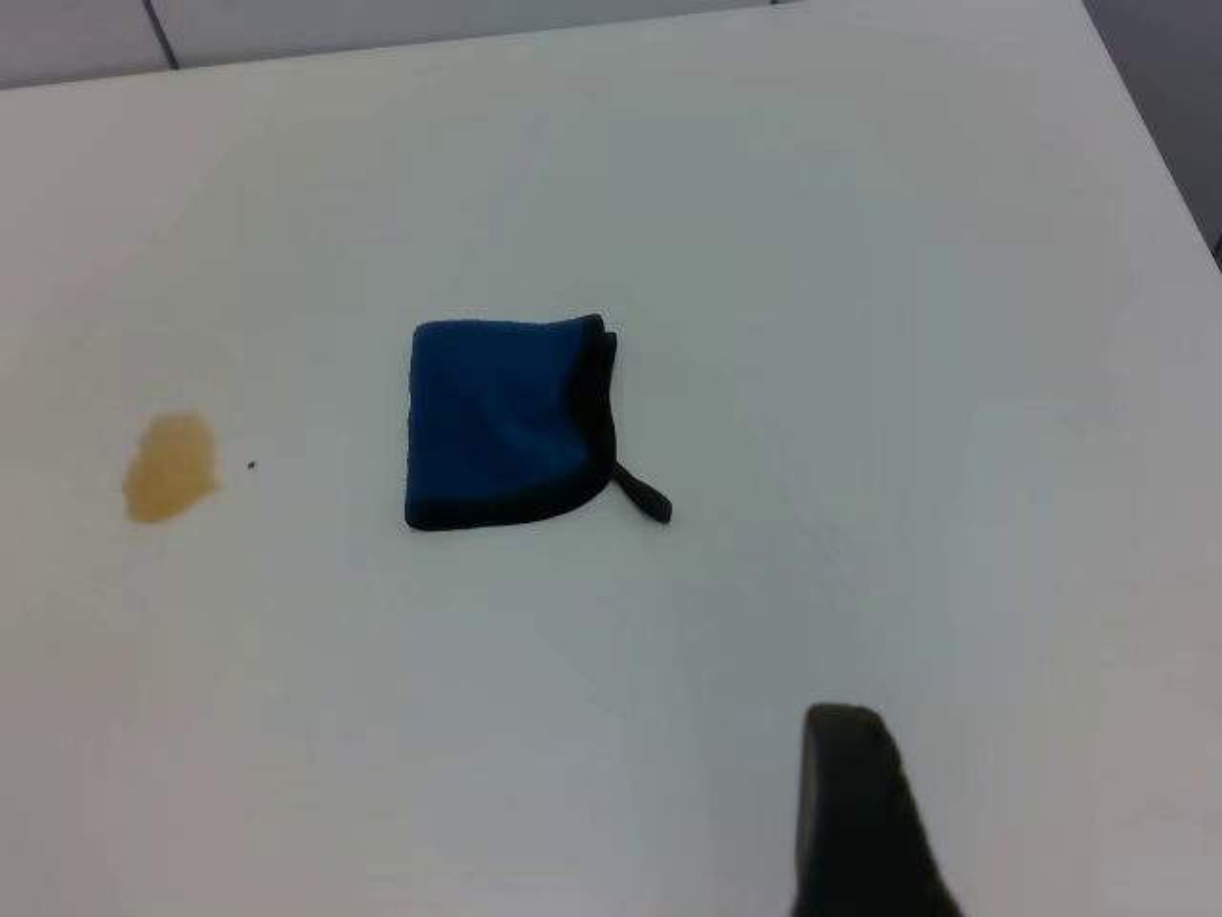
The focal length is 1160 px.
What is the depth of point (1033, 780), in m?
0.480
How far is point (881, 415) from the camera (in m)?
0.591
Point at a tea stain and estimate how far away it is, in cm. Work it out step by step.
Position in the image: (172, 476)
Opposite edges: (129, 471), (212, 464)
Size in pixels = √((212 - 129)² + (471 - 464)²) = 83 px
Physical size ≈ 4.3 cm
Distance from the camera = focal length · physical size / size in pixels = 1160 · 4.3 / 83 = 60.1 cm
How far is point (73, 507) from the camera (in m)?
0.596
